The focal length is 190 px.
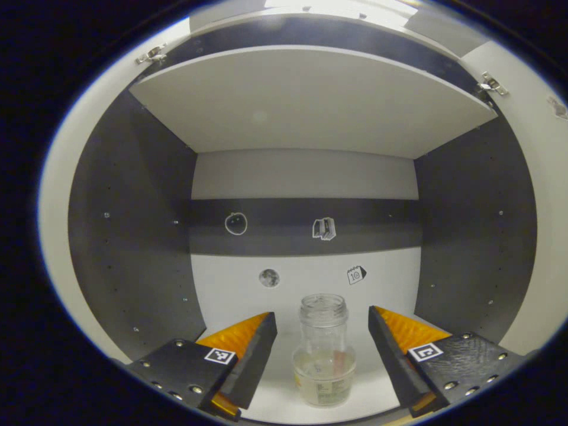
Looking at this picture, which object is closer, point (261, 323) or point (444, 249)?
point (261, 323)

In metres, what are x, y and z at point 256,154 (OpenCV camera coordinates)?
(-0.061, -0.137, 0.377)

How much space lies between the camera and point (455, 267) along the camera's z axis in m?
0.228

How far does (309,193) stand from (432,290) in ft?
1.207

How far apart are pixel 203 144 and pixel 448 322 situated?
2.139 feet

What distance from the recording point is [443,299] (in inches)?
9.53

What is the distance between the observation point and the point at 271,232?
359mm

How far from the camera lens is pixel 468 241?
0.205 metres

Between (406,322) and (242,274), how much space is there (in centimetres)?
31.1

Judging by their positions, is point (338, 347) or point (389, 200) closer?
point (338, 347)

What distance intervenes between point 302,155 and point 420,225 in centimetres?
32.6

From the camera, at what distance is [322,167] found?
1.219 feet

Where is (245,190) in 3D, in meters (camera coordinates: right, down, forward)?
(-0.077, -0.049, 0.368)

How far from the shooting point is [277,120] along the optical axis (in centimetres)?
26.9

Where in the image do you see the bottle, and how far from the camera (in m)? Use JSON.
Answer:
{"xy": [323, 350], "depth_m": 0.121}

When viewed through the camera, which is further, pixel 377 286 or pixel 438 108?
pixel 377 286

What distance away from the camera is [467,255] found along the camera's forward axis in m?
0.203

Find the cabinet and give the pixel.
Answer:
(135,236)

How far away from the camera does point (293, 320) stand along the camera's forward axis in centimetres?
33.9
